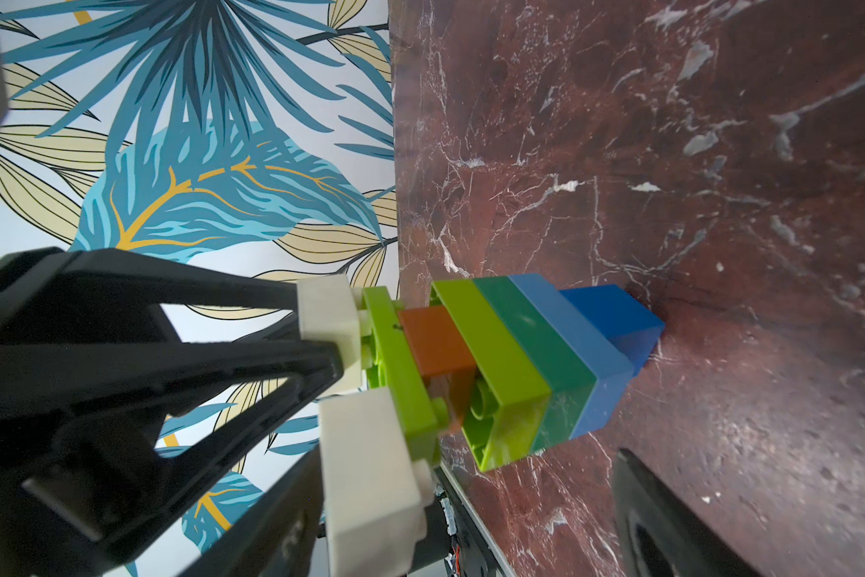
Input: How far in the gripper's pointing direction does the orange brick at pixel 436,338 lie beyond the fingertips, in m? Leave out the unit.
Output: 0.031
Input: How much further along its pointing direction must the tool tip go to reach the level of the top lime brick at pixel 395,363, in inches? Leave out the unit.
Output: 0.7
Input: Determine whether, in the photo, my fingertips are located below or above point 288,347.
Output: below
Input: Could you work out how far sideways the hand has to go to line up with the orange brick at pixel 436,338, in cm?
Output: 1.1 left
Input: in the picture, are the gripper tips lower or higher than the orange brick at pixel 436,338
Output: lower
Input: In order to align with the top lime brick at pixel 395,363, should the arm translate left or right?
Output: left
